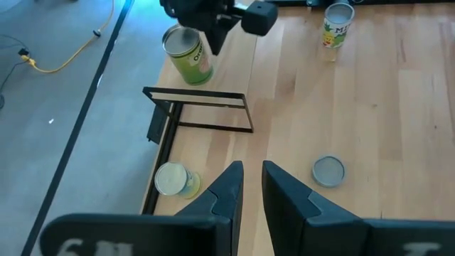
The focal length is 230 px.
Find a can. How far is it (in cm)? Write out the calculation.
Pixel: (182, 42)
Opposite edges: (172, 26), (206, 80)
Size in pixels = sqrt((206 - 172)**2 + (80 - 26)**2) = 64 px
Actual size ~ 11.5 cm
Depth = focal length * actual size / size in pixels = 230 * 11.5 / 64 = 41.3 cm
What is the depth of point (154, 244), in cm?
3.6
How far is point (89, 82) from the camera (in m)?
1.90
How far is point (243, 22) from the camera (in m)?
0.33
